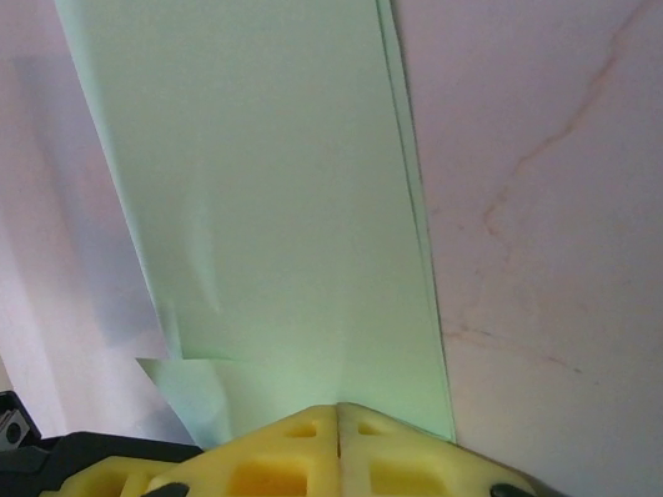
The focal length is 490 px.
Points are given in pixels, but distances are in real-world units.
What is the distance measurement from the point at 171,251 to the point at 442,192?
0.08 meters

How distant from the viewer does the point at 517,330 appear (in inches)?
2.37

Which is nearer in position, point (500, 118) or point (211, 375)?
point (500, 118)

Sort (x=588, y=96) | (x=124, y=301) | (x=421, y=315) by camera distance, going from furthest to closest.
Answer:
1. (x=124, y=301)
2. (x=421, y=315)
3. (x=588, y=96)

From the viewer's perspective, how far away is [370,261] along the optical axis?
0.07 m

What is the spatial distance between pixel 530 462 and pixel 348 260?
38 millimetres

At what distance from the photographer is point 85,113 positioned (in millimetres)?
144

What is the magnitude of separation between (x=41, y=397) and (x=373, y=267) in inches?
18.34

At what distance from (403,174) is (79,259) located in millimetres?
174

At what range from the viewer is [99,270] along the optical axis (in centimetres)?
18.2

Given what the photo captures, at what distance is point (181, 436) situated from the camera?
0.17m

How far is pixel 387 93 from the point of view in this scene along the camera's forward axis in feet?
0.21

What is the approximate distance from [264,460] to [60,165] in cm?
15.2

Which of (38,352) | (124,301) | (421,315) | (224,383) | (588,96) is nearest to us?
(588,96)

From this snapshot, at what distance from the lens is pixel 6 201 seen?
27.5 centimetres

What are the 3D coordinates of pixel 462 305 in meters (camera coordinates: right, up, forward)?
(0.017, -0.008, 0.065)

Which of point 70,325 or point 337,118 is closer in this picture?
point 337,118

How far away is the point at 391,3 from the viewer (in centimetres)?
6.0

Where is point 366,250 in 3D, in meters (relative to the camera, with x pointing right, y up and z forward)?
(0.005, 0.000, 0.074)

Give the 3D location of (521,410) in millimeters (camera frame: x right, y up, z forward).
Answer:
(25, -21, 63)

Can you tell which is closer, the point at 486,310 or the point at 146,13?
the point at 486,310

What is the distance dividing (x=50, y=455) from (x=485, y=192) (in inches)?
5.13

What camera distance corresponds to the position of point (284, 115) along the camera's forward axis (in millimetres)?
79
